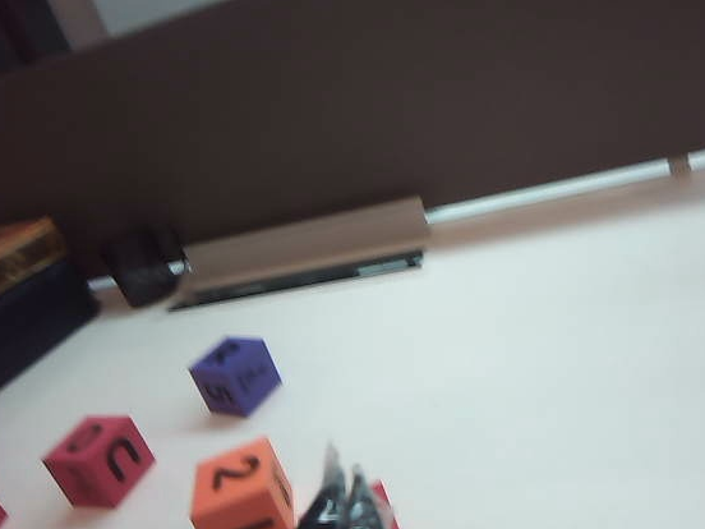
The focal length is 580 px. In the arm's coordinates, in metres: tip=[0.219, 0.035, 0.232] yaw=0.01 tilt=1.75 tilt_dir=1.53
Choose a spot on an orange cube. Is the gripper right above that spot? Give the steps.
Orange cube: at (243, 500)
Going straight down, the gripper lands: below the image
Offset right in the image ≈ -0.144 m
Offset up in the image ≈ 0.205 m
Image right, in the arm's axes = (cos(yaw), sin(yaw)) = (cos(0.01), sin(0.01)) = (1.000, 0.010)
Image up, in the arm's axes = (-sin(yaw), cos(yaw)) = (-0.010, 1.000)
Move = offset right × image right + offset up × image up = -0.144 × (1.000, 0.010) + 0.205 × (-0.010, 1.000) = (-0.146, 0.204) m
New position = tip + move = (0.219, 0.035) + (-0.146, 0.204) = (0.073, 0.239) m
Length of the move = √((-0.146)² + 0.204²) = 0.251 m
Lined up (within 0.02 m)? 0.251 ≥ 0.02, so no
